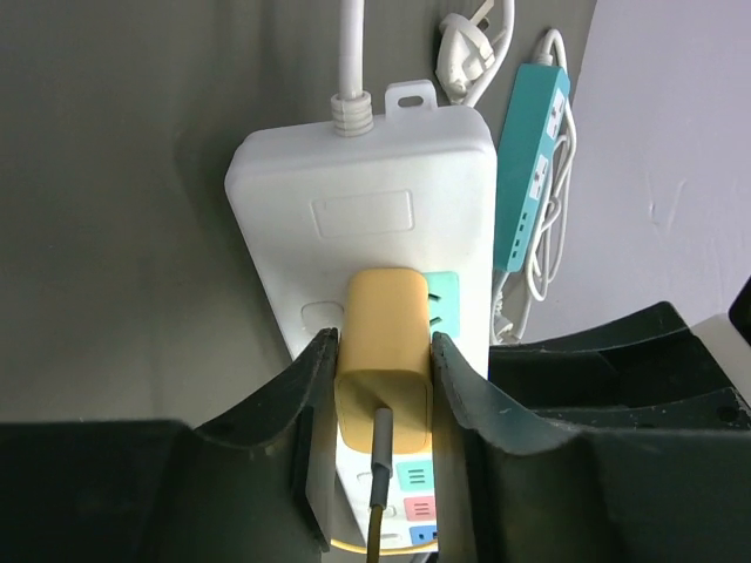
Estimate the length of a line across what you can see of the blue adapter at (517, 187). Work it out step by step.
Real size ≈ 14.8 cm
Endpoints: (499, 268), (546, 66)
Apparent size = sqrt((546 - 499)^2 + (268 - 66)^2) = 207 px
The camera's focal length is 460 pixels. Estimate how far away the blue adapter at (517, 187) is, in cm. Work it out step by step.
Depth = focal length * real size / apparent size = 460 * 14.8 / 207 = 32.9 cm
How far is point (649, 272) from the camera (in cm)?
58.5
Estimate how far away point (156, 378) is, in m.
0.14
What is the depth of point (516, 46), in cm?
32.5
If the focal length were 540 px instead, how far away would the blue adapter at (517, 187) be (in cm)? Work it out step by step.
Depth = focal length * real size / apparent size = 540 * 14.8 / 207 = 38.6 cm
